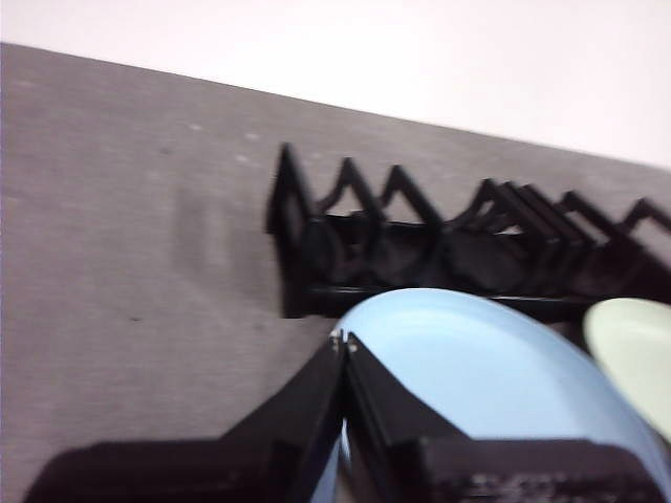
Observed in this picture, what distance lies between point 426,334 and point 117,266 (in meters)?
0.217

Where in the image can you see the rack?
[321, 249]

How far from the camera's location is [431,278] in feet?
1.315

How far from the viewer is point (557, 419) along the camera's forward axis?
0.310 metres

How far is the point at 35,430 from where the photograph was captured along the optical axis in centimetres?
21.7

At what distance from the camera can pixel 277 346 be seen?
29.9cm

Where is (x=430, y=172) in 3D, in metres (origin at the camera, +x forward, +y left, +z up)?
(0.615, -0.112, 0.103)

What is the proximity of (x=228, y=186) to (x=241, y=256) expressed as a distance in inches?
4.54

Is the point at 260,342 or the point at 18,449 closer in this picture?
the point at 18,449

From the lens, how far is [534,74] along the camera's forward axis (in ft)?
2.725

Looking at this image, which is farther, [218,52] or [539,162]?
[539,162]

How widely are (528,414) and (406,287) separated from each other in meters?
0.116

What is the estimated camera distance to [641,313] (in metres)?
0.408

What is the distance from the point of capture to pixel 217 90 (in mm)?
681

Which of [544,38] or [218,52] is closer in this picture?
[218,52]

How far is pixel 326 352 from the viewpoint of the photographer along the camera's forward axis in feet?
0.378

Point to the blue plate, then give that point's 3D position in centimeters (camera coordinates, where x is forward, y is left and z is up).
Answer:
(493, 367), at (33.6, -10.5, -8.1)

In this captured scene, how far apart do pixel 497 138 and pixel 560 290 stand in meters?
0.495

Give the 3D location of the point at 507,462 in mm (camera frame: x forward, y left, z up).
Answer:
(54, -18, -24)
